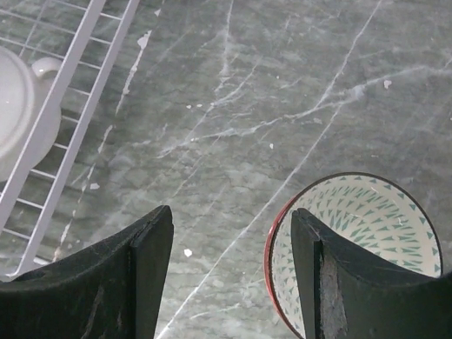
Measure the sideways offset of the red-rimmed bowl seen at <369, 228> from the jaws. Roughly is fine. About 4 in to the right.
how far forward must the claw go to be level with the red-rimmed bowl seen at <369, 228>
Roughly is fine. Approximately 2 in.
